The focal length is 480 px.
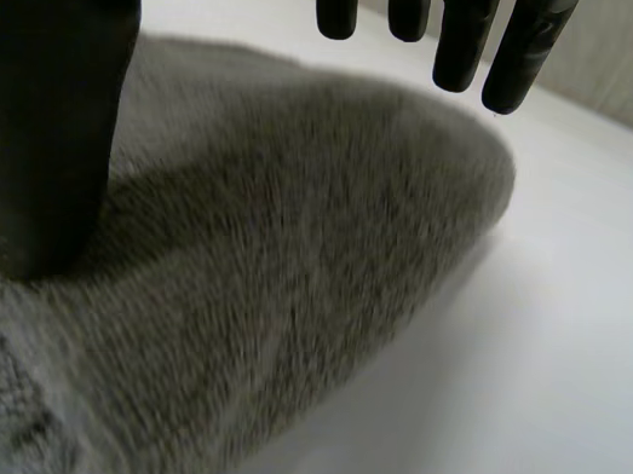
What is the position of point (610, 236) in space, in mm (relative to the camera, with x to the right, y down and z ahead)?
(187, 0, 302)

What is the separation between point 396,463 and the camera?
0.515 ft

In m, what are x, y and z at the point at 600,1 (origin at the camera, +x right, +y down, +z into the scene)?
(0.346, -0.286, 0.561)

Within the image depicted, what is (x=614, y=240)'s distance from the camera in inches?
11.82

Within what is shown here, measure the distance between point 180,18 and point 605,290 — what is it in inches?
19.47

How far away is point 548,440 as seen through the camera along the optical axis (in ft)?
0.563

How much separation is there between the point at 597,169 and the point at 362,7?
21.04 inches

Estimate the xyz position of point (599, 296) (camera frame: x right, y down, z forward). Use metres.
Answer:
(0.144, 0.030, 0.243)

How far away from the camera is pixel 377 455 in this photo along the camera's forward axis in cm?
15.8

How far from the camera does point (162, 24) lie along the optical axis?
492mm

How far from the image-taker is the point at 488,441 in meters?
0.167

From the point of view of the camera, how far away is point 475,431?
17.0cm

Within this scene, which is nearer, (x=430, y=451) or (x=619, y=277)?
(x=430, y=451)

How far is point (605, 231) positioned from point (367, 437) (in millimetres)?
234

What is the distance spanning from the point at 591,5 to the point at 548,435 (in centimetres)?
59.2

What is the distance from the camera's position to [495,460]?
163 millimetres

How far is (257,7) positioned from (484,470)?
62.9 cm

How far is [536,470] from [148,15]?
537 mm

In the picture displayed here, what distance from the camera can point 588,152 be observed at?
1.446 feet
